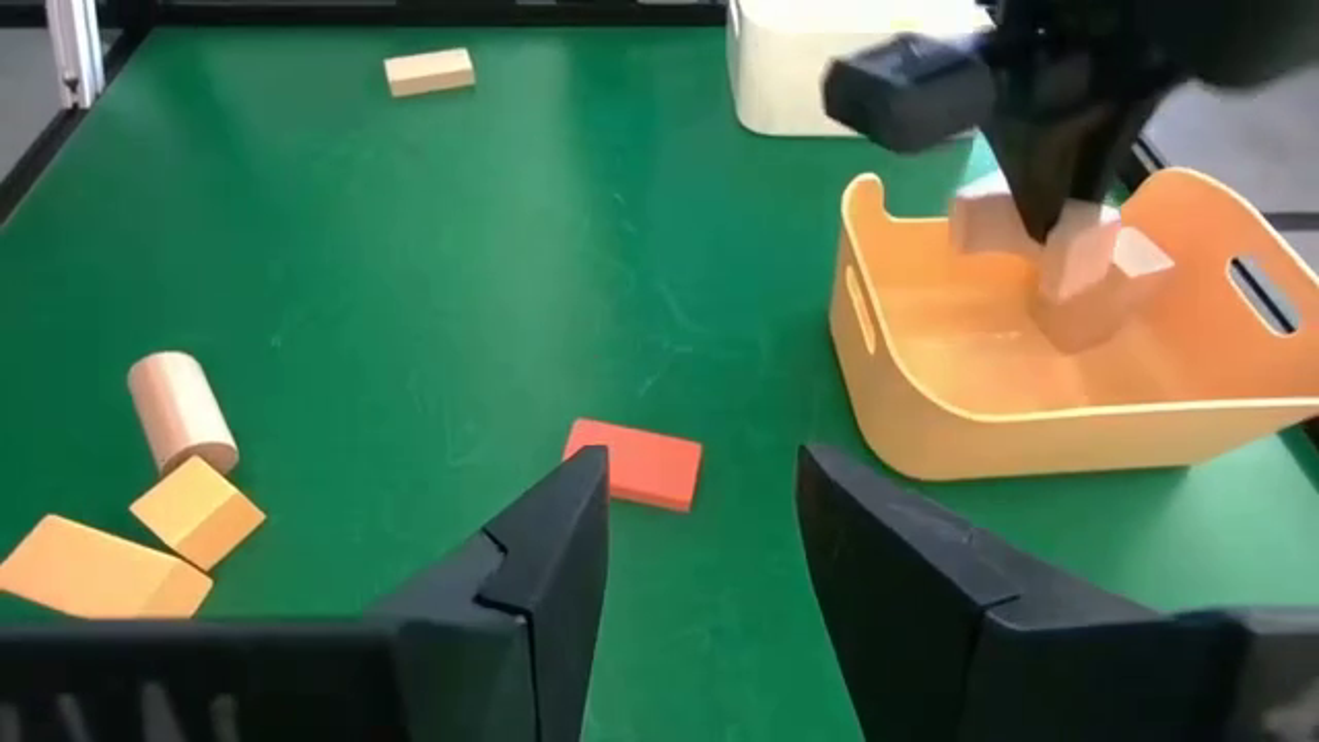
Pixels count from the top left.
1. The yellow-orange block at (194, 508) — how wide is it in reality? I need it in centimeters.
3.9 cm
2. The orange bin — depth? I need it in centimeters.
35.4 cm
